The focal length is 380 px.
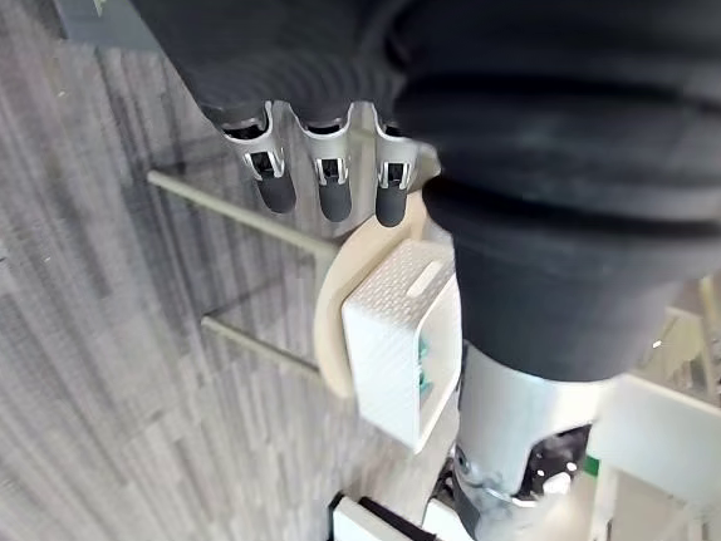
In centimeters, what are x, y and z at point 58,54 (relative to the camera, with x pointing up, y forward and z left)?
(29.8, 55.0, 41.8)

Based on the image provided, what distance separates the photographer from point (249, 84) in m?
0.08

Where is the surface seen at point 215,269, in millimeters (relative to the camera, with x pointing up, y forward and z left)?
(2, 879, 331)

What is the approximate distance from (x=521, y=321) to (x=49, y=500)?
3.281 ft

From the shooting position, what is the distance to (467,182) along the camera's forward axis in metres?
0.06

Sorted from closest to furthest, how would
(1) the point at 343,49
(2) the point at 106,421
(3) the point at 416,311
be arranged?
(1) the point at 343,49 → (3) the point at 416,311 → (2) the point at 106,421

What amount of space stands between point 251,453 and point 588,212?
134.4 centimetres

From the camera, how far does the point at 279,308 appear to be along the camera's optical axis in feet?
3.58

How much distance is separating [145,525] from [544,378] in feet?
3.94

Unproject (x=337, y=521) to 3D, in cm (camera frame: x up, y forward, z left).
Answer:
(-138.4, 202.4, 12.7)

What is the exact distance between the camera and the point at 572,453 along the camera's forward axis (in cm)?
8.2

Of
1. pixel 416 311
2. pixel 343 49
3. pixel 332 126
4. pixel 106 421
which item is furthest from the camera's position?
pixel 106 421

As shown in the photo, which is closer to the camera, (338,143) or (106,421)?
(338,143)

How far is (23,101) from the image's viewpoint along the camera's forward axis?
536 mm

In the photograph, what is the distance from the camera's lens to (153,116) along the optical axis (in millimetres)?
681

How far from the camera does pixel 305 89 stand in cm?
8.2

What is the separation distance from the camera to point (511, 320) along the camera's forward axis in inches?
2.64

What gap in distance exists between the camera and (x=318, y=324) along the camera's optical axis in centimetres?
56.2

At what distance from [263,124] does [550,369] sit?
0.09 metres

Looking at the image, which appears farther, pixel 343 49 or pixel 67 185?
pixel 67 185

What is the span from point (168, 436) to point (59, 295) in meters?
0.44

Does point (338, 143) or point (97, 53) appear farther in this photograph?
point (97, 53)

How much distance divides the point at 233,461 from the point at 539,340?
4.164 ft
